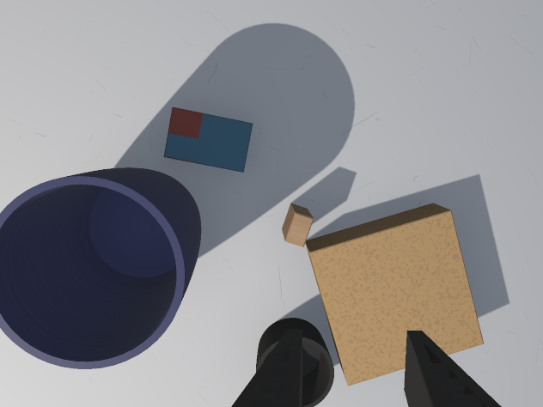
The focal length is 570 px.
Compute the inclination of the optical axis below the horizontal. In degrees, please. 83 degrees
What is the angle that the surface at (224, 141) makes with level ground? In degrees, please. 0 degrees
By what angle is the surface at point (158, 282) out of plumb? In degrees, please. 5 degrees
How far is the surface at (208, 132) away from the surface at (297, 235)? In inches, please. 3.8in
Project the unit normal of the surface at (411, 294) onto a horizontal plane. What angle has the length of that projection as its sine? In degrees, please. 0 degrees
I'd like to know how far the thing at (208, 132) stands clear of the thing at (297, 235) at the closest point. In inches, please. 1.6in
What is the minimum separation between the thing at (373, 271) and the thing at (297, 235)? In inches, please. 0.3in
